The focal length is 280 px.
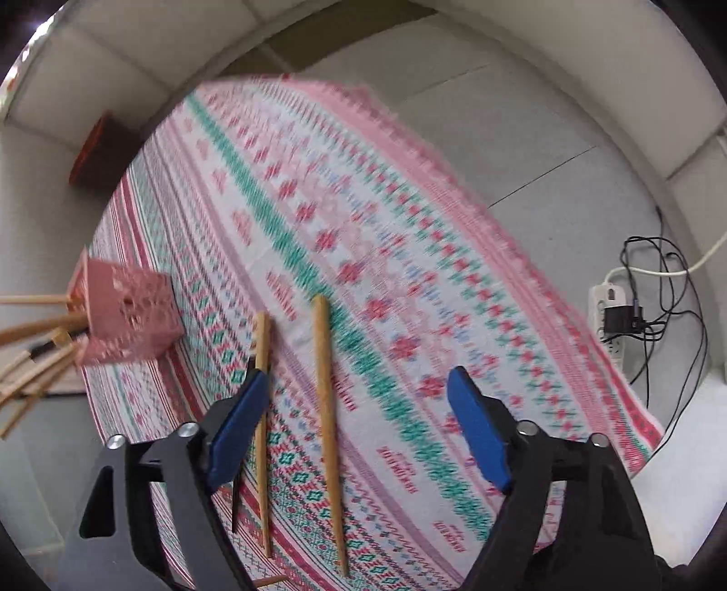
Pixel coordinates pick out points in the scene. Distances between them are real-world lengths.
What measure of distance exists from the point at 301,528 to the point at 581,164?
2.165 ft

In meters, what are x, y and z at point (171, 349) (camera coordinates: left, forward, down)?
(0.182, 0.225, 0.048)

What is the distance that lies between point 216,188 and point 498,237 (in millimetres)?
242

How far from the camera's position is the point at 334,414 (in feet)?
0.560

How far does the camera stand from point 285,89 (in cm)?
23.0

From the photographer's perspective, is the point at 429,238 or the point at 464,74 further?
the point at 464,74

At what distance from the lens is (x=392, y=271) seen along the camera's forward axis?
0.169m

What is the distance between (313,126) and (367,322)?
0.168m

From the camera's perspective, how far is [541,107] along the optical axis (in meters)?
0.376

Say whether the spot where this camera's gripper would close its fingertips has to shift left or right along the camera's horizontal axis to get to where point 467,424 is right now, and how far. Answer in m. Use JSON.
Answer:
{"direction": "right", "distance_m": 0.037}

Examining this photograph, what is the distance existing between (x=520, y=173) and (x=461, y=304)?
15.26 inches

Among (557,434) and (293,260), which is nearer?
(557,434)

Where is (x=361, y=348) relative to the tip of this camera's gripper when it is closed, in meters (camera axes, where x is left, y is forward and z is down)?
(0.000, 0.041, -0.007)

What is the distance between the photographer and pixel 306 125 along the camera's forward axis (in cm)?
20.3

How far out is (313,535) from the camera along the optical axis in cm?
16.5

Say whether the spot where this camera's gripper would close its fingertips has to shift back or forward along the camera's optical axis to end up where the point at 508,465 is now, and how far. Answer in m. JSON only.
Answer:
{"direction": "back", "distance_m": 0.072}

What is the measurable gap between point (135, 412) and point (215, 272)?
0.227 meters

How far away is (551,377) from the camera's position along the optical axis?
132 mm

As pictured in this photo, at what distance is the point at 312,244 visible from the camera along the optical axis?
18.7cm

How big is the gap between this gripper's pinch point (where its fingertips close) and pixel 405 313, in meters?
0.053

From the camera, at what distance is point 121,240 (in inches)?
10.91

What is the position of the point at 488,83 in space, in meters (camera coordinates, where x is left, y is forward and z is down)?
(-0.274, 0.413, -0.461)

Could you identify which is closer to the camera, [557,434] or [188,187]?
[557,434]

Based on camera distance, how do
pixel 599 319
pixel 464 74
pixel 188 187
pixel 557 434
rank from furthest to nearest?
pixel 464 74 → pixel 599 319 → pixel 188 187 → pixel 557 434

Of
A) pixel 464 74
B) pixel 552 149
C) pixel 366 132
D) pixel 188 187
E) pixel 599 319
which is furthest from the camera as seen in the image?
pixel 464 74

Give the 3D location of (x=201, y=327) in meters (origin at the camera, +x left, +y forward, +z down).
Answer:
(0.135, 0.212, 0.023)

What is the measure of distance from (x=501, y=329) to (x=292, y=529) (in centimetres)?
22.2
